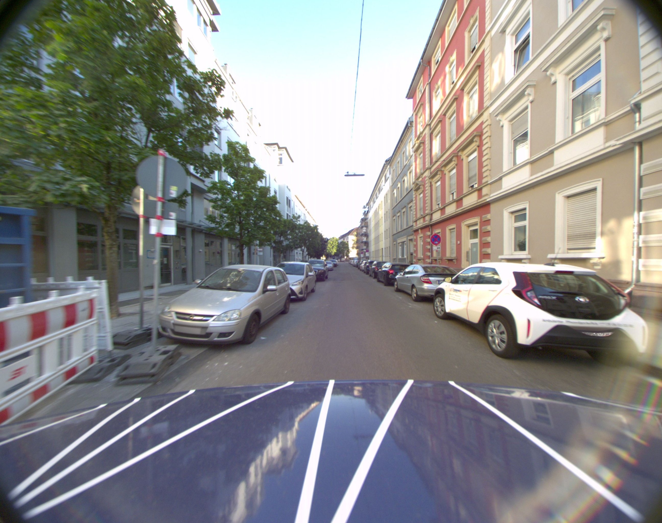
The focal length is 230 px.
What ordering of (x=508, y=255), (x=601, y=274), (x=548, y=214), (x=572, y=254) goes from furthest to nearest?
(x=508, y=255), (x=548, y=214), (x=572, y=254), (x=601, y=274)

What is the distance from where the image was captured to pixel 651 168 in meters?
5.04

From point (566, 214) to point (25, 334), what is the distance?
11624mm

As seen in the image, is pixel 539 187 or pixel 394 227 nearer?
pixel 539 187

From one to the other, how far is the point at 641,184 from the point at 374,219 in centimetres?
4678

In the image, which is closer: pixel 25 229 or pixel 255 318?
pixel 25 229

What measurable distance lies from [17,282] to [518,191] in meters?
12.8

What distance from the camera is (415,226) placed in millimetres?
21484

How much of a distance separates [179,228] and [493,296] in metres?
15.7

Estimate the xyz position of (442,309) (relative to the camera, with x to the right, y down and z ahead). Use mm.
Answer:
(2767, 1134, 5826)

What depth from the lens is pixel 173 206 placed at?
10.8 feet

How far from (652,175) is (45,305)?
11.4m

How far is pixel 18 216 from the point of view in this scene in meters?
4.07

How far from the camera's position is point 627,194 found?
18.5 feet

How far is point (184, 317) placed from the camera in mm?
3869

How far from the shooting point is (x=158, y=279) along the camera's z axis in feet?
40.3

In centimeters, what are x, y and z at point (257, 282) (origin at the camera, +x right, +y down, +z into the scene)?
(-173, 41, 538)

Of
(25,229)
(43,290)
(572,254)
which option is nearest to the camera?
(25,229)

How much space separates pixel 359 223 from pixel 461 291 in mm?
64497

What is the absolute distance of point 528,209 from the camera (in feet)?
28.5

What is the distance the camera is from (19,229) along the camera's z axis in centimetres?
279

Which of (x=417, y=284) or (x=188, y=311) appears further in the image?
(x=417, y=284)

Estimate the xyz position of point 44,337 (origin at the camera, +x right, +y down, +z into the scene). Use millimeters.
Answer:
(-2940, 750, 2378)
